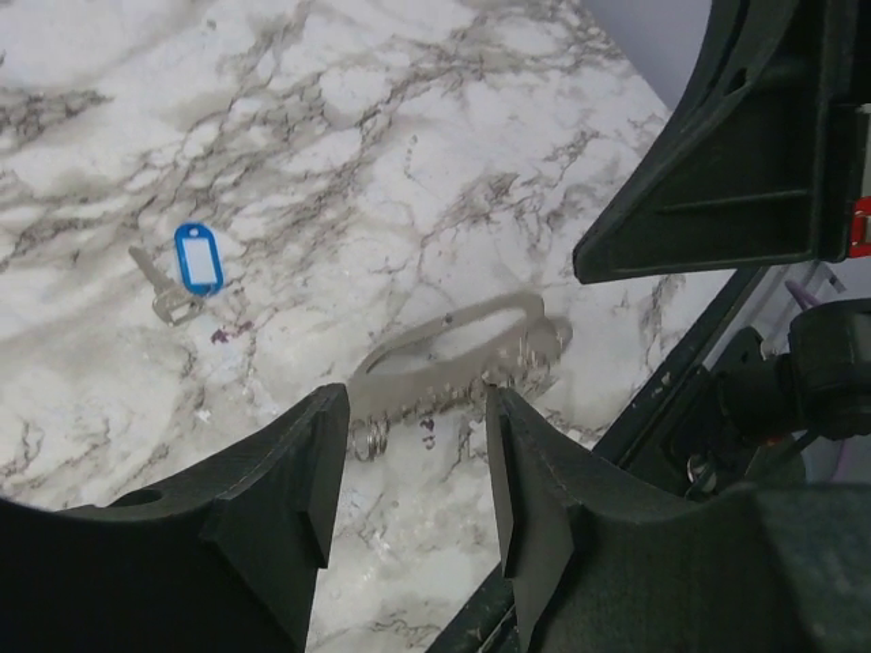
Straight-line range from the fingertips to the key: 8in.
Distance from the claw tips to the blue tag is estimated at 9in.
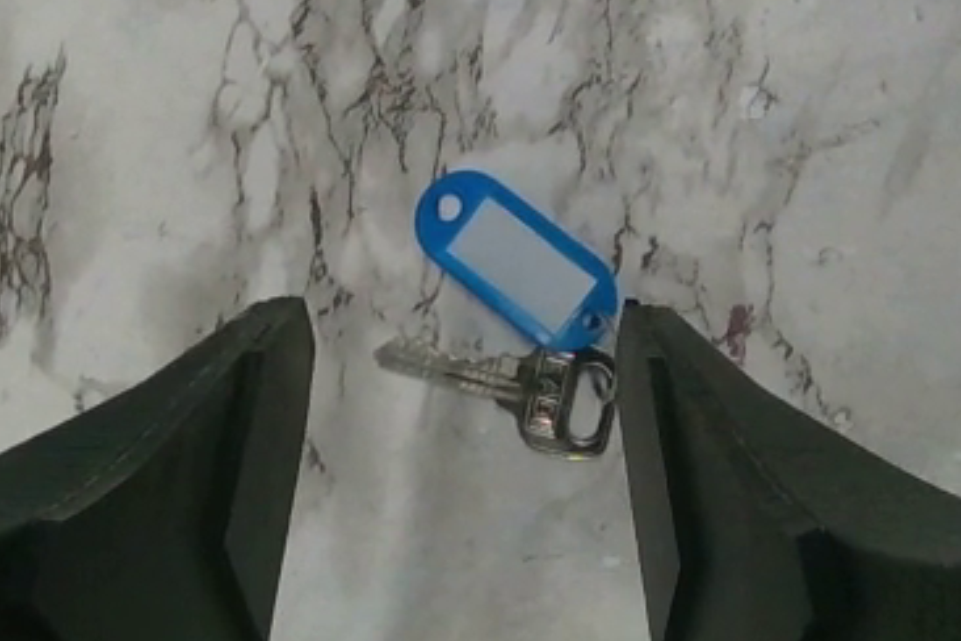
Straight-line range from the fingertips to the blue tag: 3in.
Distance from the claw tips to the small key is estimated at 3in.
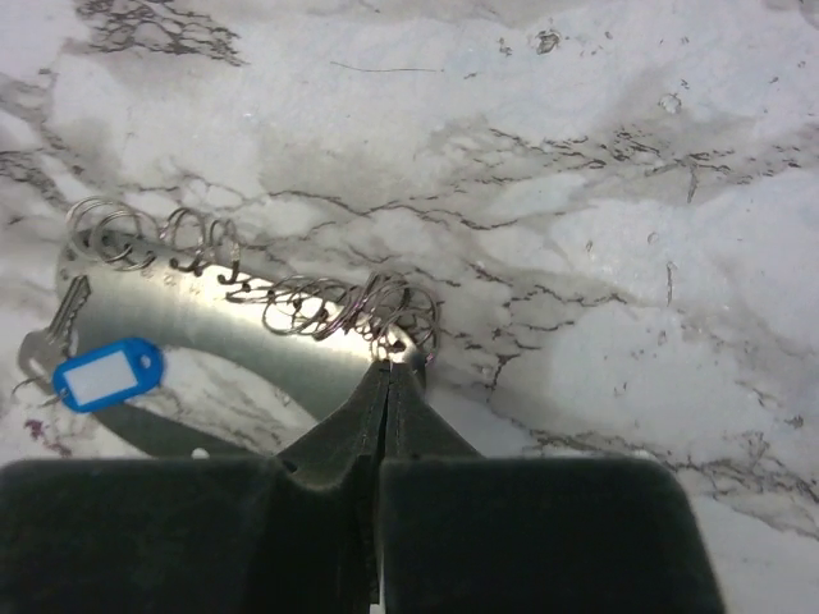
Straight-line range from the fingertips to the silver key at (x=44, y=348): 6in.
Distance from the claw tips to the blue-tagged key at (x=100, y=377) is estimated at 5in.
